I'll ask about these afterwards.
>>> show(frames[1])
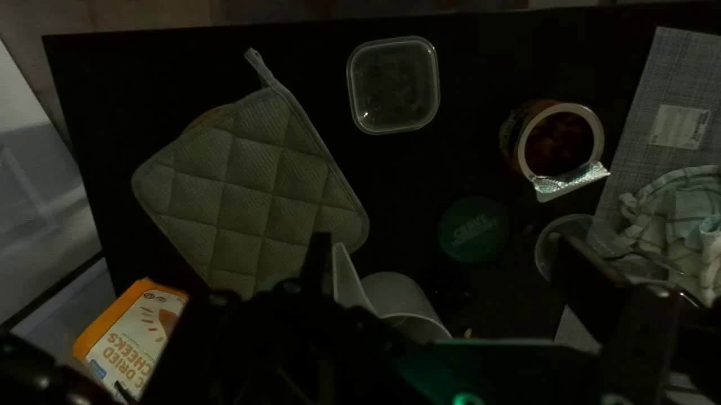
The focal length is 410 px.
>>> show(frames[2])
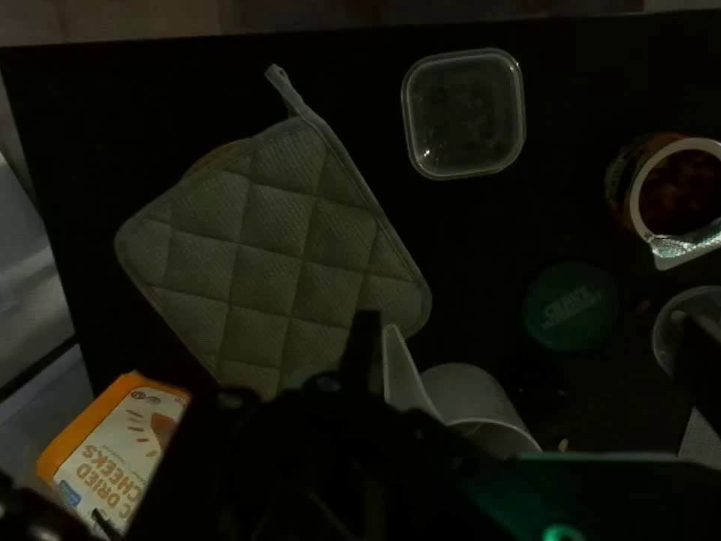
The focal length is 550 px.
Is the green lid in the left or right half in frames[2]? right
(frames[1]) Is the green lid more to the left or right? right
